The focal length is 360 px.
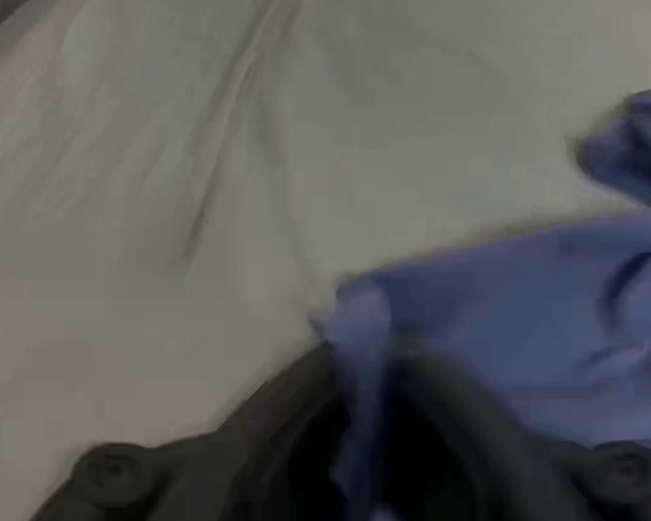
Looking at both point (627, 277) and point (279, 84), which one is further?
point (279, 84)

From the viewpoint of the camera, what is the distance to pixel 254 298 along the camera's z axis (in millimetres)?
133

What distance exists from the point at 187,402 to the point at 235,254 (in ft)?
0.196

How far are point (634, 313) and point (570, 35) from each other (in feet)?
0.782

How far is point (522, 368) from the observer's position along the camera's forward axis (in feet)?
0.369

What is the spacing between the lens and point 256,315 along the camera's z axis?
0.130m

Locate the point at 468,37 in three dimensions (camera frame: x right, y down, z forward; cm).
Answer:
(9.9, -15.4, 20.4)

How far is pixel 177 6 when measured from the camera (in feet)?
0.861

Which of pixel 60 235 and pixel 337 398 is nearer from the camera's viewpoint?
pixel 337 398

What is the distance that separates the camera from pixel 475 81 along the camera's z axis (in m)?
0.181

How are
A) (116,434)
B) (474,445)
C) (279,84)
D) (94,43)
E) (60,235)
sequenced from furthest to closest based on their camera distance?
(94,43), (279,84), (60,235), (116,434), (474,445)

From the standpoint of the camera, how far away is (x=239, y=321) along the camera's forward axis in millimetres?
130

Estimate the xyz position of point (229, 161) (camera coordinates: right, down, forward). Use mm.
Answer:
(-47, -45, 164)

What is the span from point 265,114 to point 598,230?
0.168 metres

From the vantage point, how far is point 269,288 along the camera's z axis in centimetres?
13.5

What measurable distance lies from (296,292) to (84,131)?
0.571 ft

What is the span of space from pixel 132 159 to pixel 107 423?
12.8cm

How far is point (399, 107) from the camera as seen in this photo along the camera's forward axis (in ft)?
0.570

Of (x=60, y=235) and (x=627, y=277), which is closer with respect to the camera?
(x=627, y=277)

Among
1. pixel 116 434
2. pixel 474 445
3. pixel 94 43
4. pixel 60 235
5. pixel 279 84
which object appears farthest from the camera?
pixel 94 43

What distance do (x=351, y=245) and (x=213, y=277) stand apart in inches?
2.18

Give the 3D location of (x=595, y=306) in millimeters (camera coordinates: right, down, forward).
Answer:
(102, 24, 114)

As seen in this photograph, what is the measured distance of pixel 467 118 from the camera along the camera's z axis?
16.7cm
